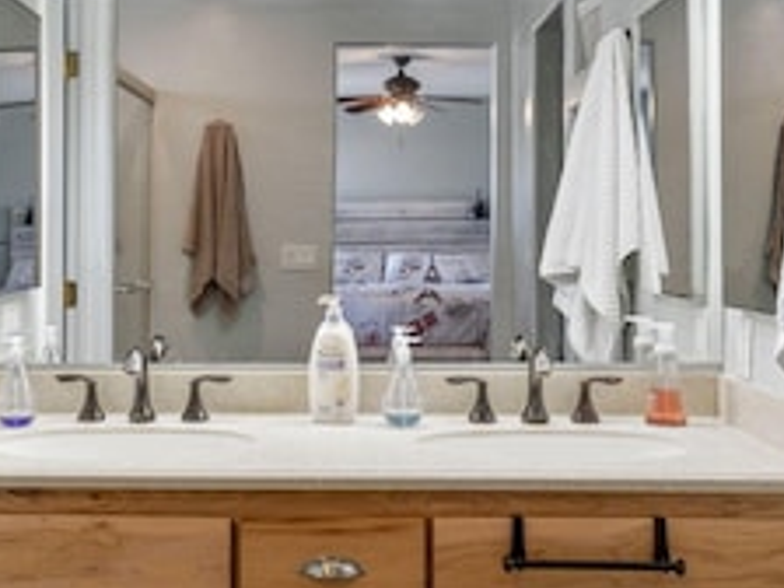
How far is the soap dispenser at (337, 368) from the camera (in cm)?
225.2
